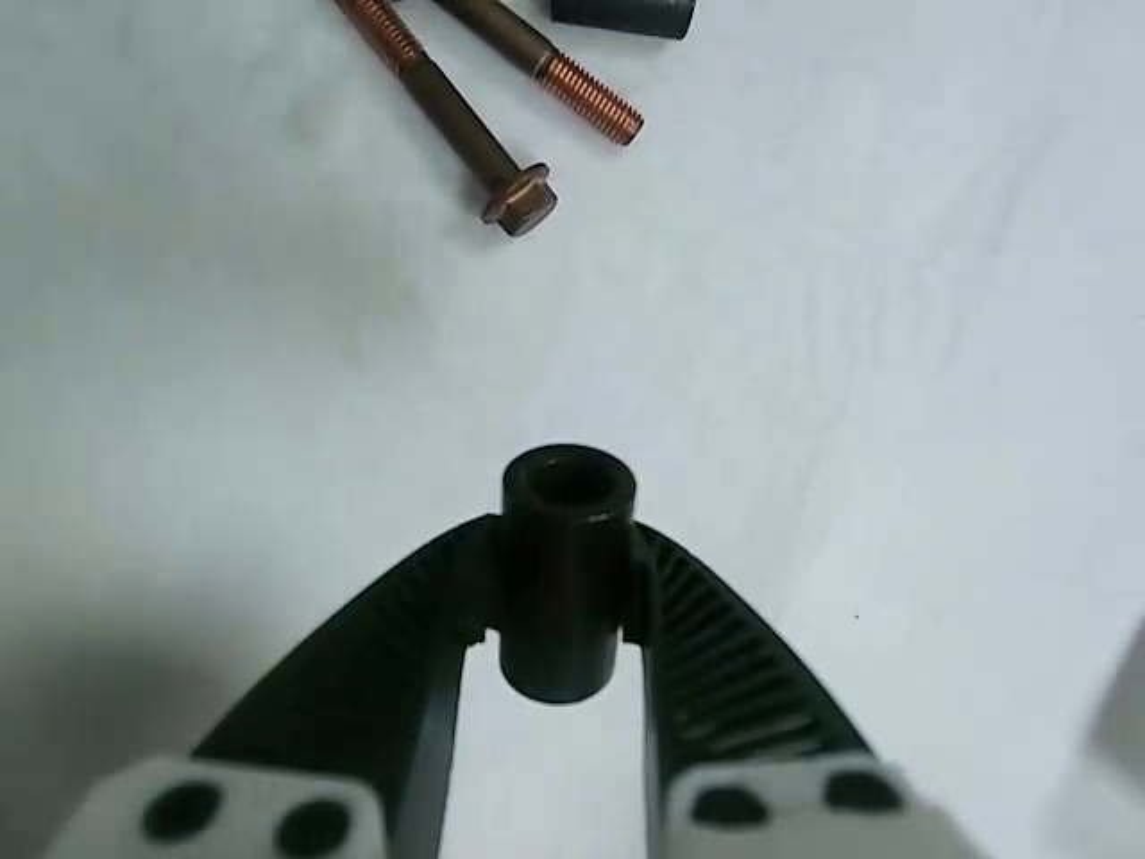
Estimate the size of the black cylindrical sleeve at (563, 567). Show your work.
Actual span ≈ 4.3 cm
Endpoints: (559, 704), (568, 445)
Span in the image = √((568 − 559)² + (704 − 445)²) = 259 px
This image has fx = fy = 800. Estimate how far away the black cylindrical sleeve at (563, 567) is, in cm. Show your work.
Depth = focal length × actual span / span in the image = 800 × 4.3 / 259 = 13.3 cm
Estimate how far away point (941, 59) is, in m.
0.222
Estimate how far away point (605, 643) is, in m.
0.131
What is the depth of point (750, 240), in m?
0.217
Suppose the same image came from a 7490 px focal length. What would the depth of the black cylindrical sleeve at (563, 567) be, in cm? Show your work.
Depth = focal length × actual span / span in the image = 7490 × 4.3 / 259 = 124.4 cm
